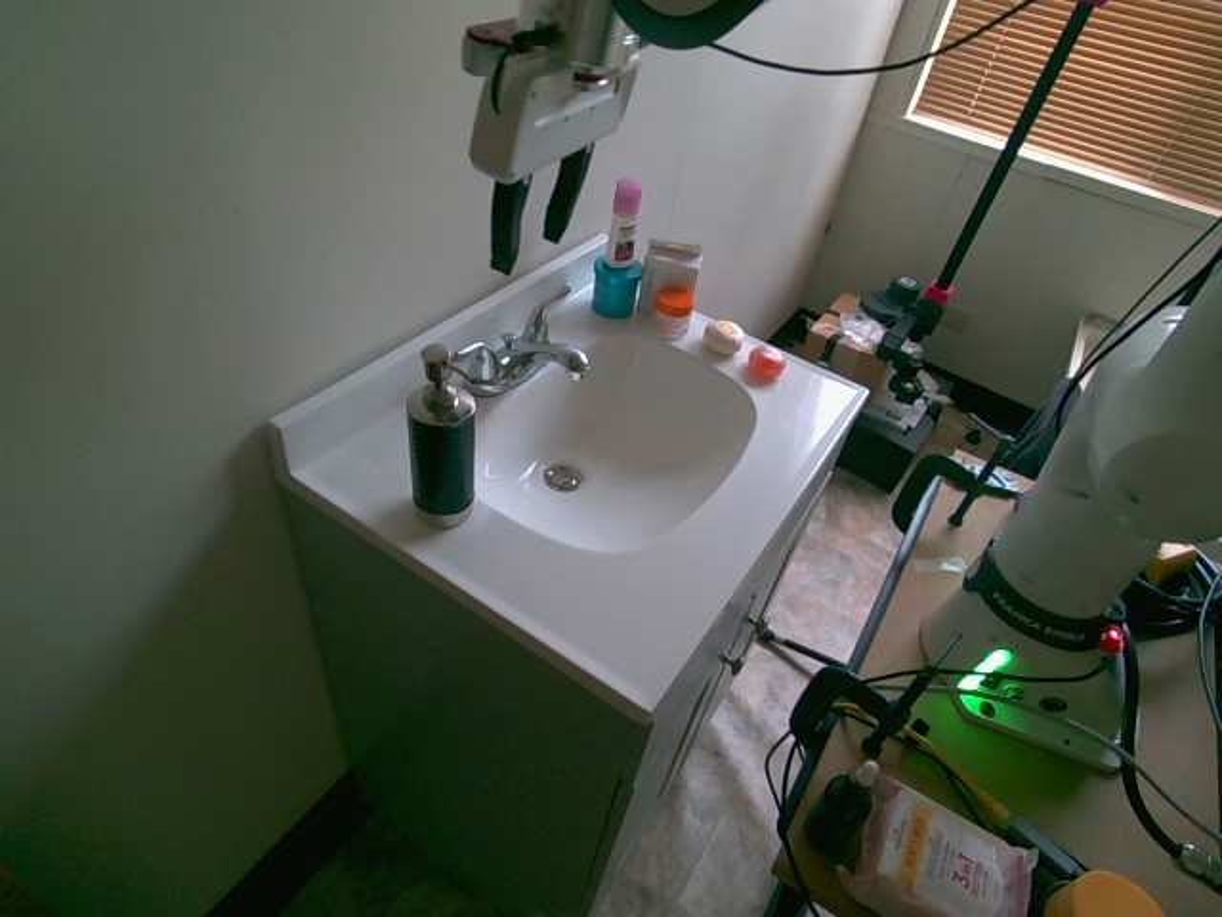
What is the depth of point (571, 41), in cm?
52.6
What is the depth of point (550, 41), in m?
0.53
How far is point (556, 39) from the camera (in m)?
0.53
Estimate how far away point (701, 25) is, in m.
0.43
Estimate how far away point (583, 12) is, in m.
0.51
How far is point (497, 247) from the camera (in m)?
0.63
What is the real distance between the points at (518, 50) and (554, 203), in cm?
19.3
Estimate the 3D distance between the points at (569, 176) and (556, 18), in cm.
15.9
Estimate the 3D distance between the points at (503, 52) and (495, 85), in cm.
2.0
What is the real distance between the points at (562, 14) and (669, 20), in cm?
12.5
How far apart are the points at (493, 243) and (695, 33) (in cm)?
25.5
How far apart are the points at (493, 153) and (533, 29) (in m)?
0.09
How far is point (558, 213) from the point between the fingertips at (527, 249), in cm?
4.7
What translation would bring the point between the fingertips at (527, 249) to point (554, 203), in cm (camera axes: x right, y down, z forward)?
2.3, -4.4, 0.9
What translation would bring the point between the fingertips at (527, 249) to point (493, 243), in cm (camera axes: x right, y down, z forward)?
-2.3, 0.9, -4.9
